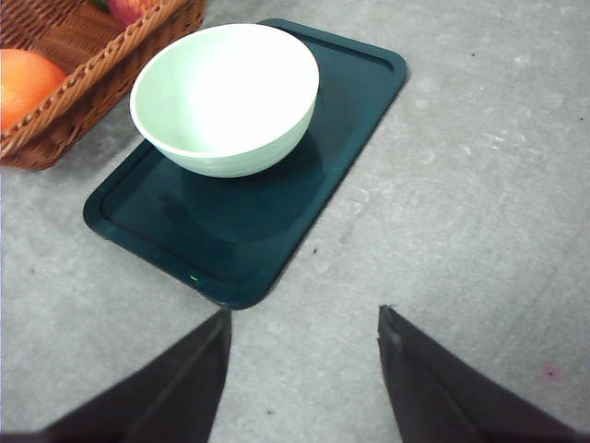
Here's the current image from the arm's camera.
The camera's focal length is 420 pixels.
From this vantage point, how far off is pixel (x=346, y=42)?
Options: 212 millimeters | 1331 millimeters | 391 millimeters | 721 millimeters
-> 391 millimeters
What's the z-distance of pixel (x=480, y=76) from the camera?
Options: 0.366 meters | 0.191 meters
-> 0.366 meters
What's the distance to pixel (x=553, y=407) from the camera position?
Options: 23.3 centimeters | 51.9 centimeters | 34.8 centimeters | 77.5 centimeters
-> 23.3 centimeters
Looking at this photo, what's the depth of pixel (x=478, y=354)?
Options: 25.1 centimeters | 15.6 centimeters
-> 25.1 centimeters
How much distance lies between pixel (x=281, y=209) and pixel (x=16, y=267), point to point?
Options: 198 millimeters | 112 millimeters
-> 198 millimeters
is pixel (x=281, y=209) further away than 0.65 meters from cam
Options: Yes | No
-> No
